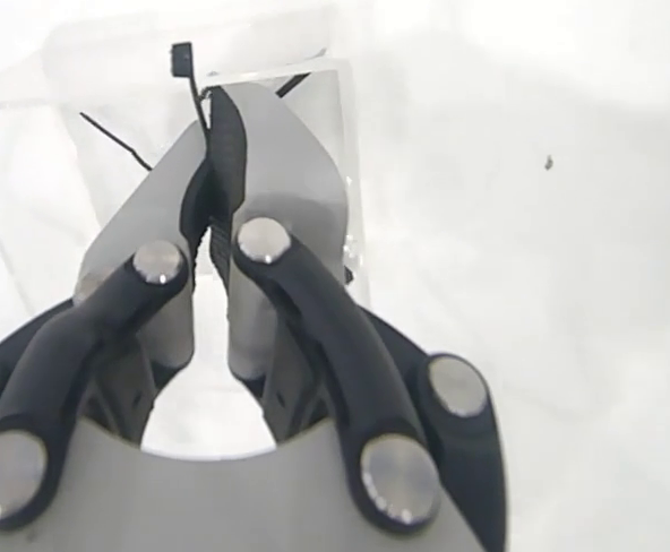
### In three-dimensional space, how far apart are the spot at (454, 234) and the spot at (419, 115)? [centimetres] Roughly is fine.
4 cm

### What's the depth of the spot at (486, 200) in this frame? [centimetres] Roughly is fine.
15 cm

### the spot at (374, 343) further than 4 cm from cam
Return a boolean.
true

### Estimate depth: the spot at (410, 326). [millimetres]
192 mm

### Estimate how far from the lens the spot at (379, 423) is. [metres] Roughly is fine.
0.07 m

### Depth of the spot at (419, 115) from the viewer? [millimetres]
136 mm

